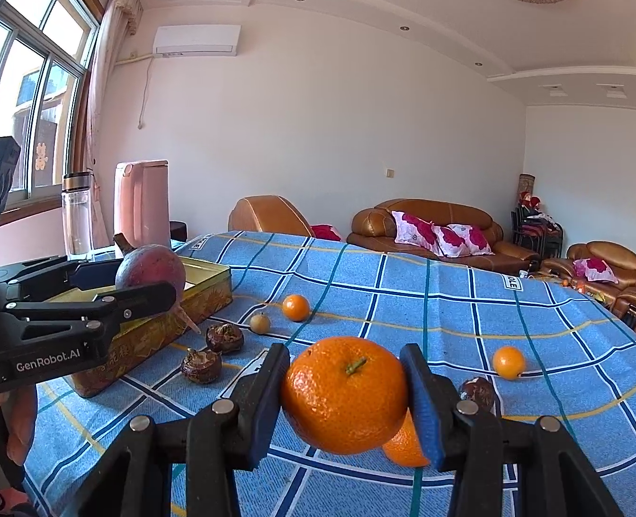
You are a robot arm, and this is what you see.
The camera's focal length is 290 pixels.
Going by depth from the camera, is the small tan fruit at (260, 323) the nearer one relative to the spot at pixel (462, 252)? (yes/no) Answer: Yes
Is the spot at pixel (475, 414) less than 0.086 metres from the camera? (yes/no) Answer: Yes
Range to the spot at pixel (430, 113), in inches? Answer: Close to 114 inches.
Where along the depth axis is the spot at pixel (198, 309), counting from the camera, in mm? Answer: 348 millimetres from the camera.
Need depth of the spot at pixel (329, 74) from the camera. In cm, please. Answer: Its depth is about 247 centimetres.
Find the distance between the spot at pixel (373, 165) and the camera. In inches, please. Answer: Looks like 113 inches.
